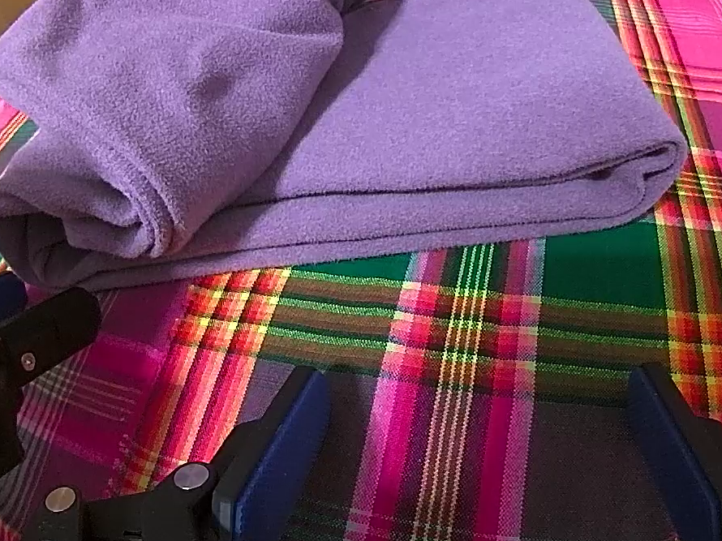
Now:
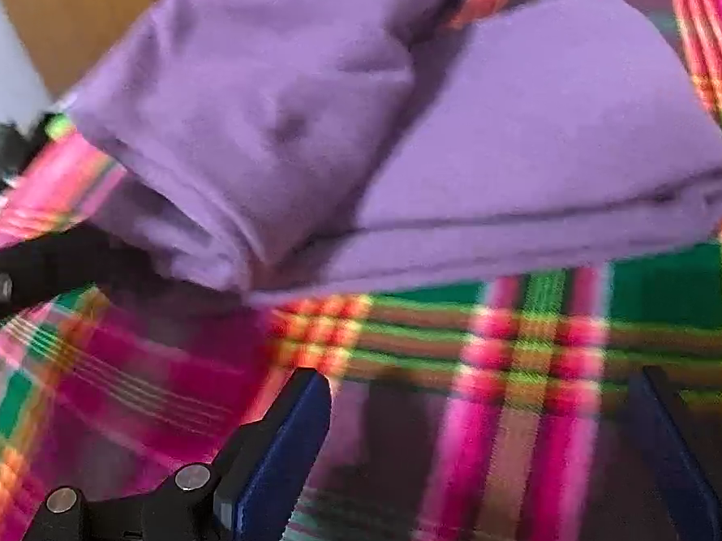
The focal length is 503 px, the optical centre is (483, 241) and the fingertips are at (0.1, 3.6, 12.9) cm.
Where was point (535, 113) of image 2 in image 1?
[469, 84]
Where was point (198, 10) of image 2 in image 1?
out of view
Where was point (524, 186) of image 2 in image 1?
[458, 157]
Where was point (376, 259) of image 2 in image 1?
[300, 229]
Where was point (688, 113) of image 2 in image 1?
[628, 91]
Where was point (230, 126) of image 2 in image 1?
[153, 82]
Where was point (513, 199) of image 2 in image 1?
[447, 169]
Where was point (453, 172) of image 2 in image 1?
[383, 140]
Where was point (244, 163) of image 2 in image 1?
[164, 121]
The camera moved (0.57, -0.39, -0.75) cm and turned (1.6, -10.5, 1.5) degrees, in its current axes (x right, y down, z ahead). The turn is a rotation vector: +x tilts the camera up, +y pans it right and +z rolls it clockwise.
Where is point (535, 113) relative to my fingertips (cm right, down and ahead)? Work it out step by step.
In image 1: (469, 84)
Lens distortion: too large to triangulate
Depth by eye ≈ 16.3 cm
Right of the camera ≈ 1.7 cm
Down from the camera ≈ -4.3 cm
Offset = (right, down, depth) - fingertips = (1.7, -4.3, 16.3) - (0.1, 3.6, 12.9) = (1.6, -7.9, 3.4) cm
Between the fingers? no
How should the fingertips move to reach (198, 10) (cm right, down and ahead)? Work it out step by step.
In image 1: out of view, so can't triangulate
Depth by eye ≈ 14.2 cm
Right of the camera ≈ -10.0 cm
Down from the camera ≈ -8.1 cm
Offset = (right, down, depth) - fingertips = (-10.0, -8.1, 14.2) - (0.1, 3.6, 12.9) = (-10.1, -11.7, 1.3) cm
Between the fingers? no
